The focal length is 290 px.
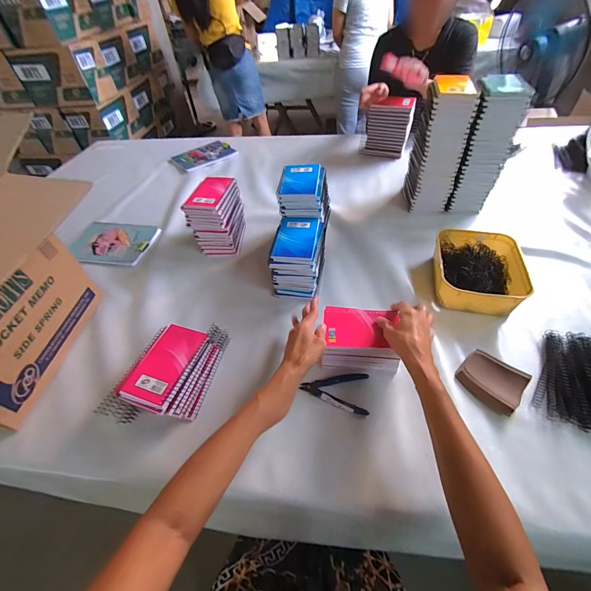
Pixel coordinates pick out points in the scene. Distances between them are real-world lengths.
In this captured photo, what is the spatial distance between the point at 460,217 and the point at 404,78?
50.0 cm

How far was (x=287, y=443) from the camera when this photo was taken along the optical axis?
0.455 meters

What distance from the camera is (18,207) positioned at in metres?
0.510

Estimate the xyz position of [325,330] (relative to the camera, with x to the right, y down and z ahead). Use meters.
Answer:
(0.052, 0.059, 0.499)

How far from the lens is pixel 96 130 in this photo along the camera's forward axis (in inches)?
86.90

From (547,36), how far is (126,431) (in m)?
2.281

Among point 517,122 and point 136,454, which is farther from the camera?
point 517,122

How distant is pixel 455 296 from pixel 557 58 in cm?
179.6

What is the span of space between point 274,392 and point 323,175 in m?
0.503

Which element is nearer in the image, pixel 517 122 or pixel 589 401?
pixel 589 401

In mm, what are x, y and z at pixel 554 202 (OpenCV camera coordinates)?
(753, -272, 846)

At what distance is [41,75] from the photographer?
1961 millimetres

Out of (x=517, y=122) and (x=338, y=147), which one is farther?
(x=338, y=147)

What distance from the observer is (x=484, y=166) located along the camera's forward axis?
28.32 inches

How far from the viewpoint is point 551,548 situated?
1.205 feet

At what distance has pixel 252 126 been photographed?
2539 mm

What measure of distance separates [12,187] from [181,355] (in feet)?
1.261

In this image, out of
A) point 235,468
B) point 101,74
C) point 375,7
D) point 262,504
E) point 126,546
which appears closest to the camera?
point 126,546

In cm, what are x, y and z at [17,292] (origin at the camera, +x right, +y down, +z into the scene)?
(-45.6, -0.5, 47.7)

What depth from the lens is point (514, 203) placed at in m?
0.833

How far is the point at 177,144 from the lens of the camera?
4.112 ft

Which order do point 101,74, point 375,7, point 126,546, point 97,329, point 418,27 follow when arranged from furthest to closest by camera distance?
1. point 101,74
2. point 375,7
3. point 418,27
4. point 97,329
5. point 126,546

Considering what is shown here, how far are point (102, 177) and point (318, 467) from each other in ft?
4.550
